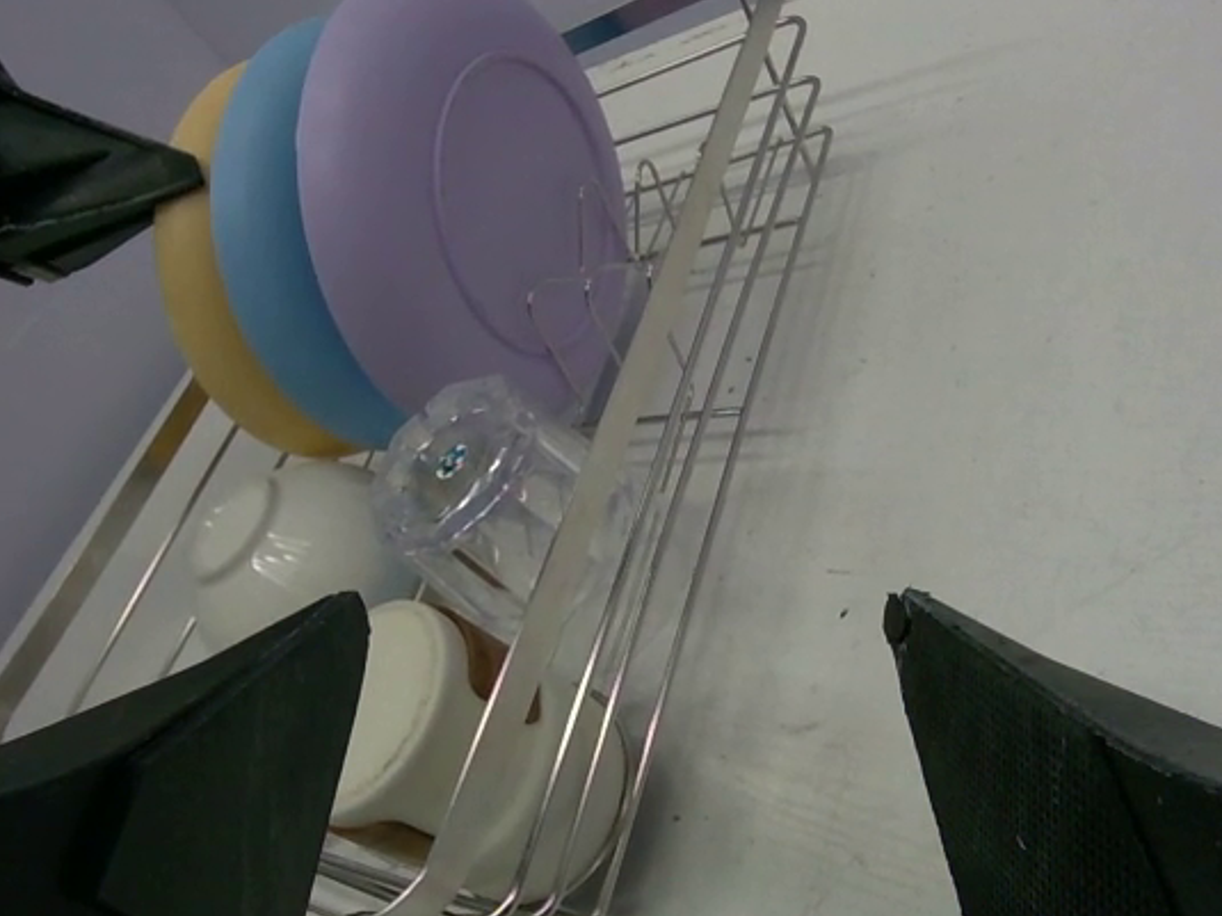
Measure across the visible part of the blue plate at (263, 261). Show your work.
Real size ≈ 14.9 cm
Opposite edges: (253, 59), (329, 431)
Apparent size = √((329 - 253)² + (431 - 59)²) = 380 px
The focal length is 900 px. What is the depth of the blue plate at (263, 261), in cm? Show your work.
Distance = focal length · real size / apparent size = 900 · 14.9 / 380 = 35.3 cm
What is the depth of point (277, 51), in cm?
34.9
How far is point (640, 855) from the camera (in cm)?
30.3
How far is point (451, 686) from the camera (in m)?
0.24
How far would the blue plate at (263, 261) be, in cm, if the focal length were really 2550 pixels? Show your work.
Distance = focal length · real size / apparent size = 2550 · 14.9 / 380 = 100.0 cm
